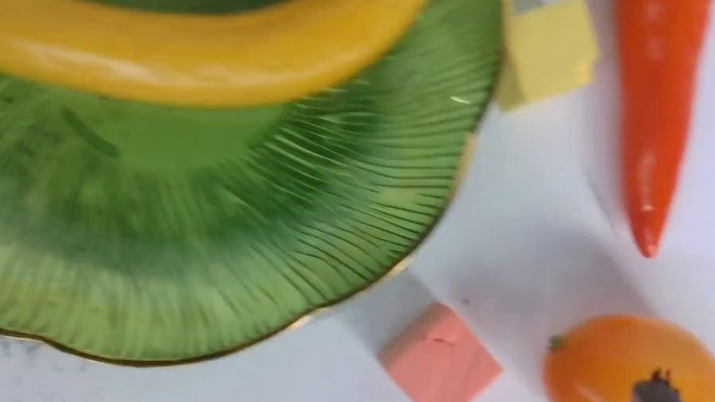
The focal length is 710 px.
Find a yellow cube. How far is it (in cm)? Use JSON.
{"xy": [554, 52], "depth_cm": 28.6}
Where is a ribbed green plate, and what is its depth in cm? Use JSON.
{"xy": [150, 230], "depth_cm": 28.5}
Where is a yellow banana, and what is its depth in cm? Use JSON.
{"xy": [262, 56], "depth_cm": 23.6}
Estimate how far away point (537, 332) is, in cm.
32.3
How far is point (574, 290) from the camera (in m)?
0.325
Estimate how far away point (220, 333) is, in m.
0.267
